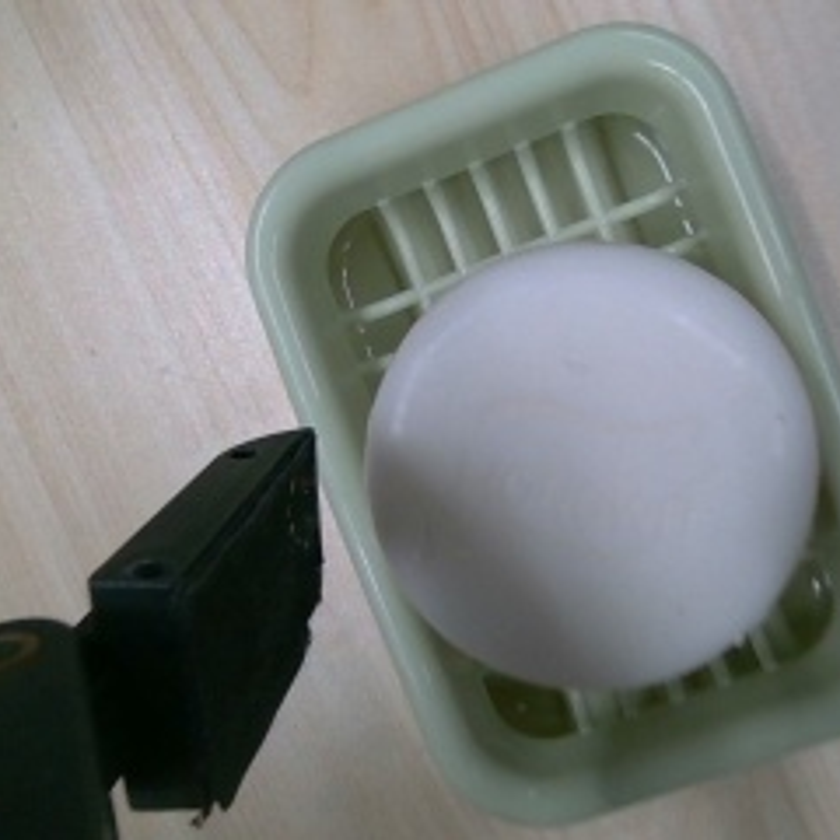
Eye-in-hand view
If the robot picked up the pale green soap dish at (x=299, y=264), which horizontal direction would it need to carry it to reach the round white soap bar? right
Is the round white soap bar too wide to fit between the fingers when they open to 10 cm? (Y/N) N.
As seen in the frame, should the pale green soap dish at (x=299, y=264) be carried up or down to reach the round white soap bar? down
